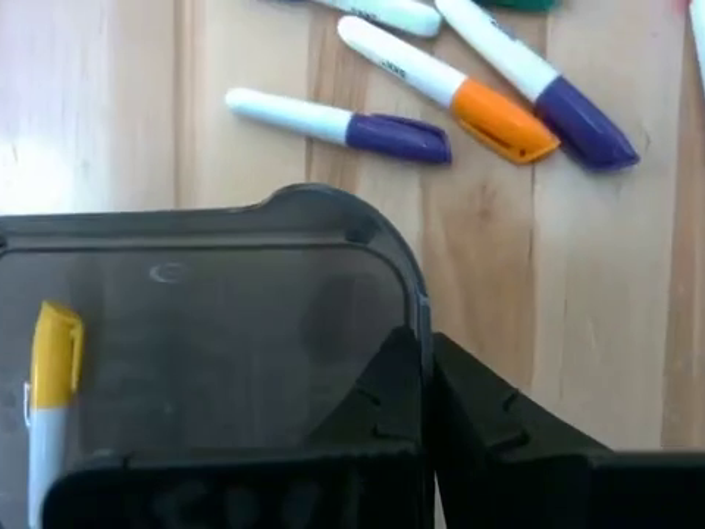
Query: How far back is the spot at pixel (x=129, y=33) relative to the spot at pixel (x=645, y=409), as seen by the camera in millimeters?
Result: 40
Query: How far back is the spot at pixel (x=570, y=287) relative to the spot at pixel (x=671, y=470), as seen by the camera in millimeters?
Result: 128
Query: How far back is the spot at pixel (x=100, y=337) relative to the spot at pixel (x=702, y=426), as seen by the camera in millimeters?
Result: 38
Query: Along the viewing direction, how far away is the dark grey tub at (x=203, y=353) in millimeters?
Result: 182
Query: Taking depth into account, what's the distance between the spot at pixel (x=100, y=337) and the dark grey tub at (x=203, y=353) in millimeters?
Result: 44
